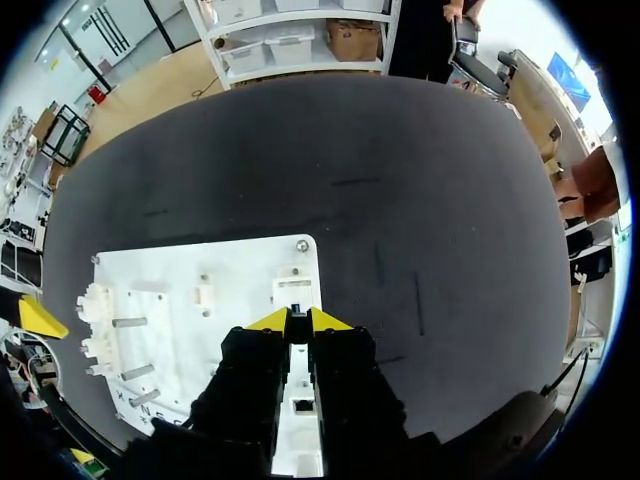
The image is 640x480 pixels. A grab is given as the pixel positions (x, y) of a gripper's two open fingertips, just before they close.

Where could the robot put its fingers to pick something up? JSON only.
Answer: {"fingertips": [[190, 291], [223, 295]]}

